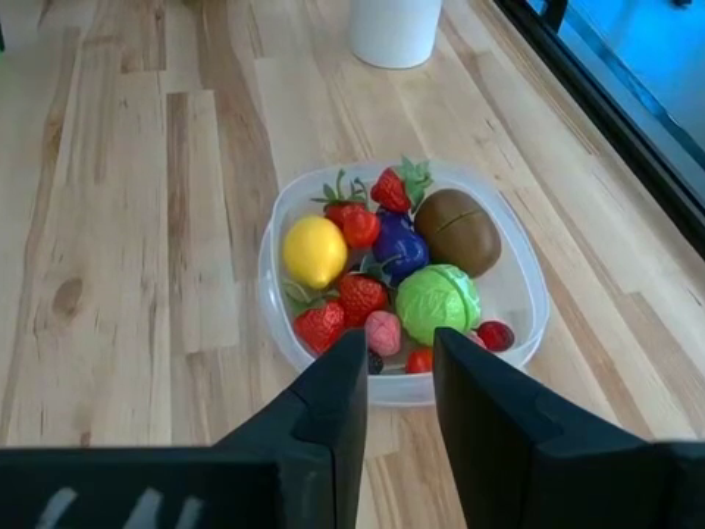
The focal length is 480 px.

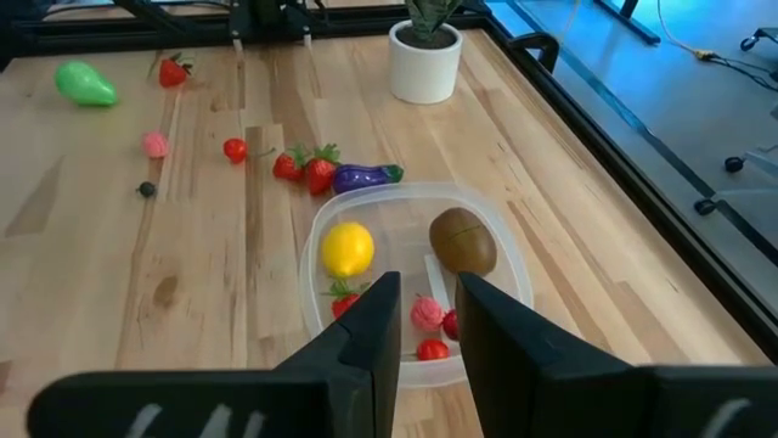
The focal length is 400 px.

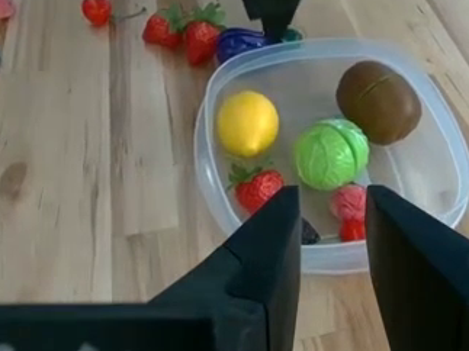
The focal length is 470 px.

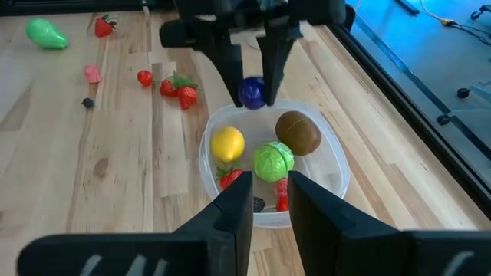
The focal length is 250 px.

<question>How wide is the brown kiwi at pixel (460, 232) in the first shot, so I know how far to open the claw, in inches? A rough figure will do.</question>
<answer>2 in</answer>
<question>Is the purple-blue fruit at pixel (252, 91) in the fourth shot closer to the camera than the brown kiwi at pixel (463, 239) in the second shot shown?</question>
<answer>yes</answer>
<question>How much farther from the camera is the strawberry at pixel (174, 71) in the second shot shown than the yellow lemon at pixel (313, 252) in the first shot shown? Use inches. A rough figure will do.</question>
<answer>9 in</answer>
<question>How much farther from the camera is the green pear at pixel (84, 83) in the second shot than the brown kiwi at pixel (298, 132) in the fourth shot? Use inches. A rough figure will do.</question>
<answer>6 in</answer>
